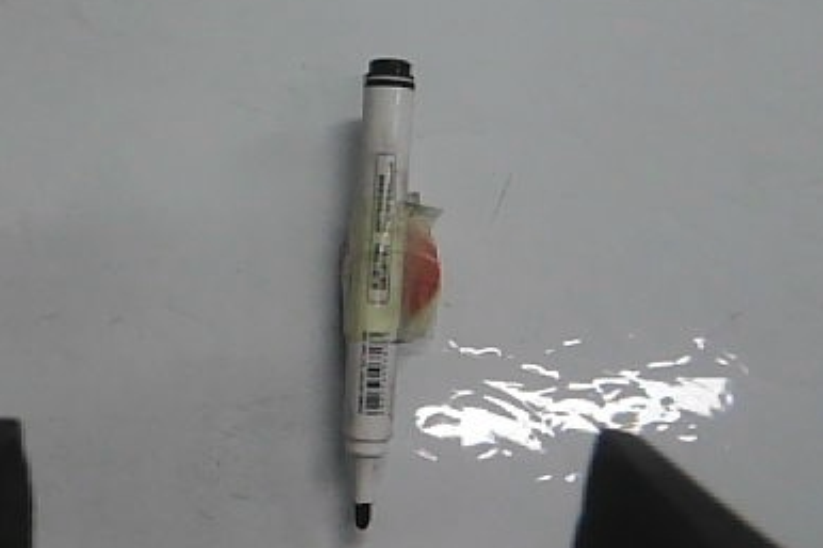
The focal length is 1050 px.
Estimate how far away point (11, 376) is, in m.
0.33
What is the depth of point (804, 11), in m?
0.34
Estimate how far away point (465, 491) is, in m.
0.32
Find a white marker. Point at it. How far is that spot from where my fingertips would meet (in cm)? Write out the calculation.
Where the fingertips would meet: pixel (302, 497), depth ≈ 11.6 cm
White marker: pixel (374, 267), depth ≈ 30.8 cm
Forward = object depth − fingertip depth = 30.8 − 11.6 = 19.2 cm
Right of the fingertips ≈ 2.0 cm
Down from the fingertips ≈ -1.3 cm
Distance = √(forward² + right² + down²) = √(19.2² + 2.0² + (-1.3)²) = 19.3 cm
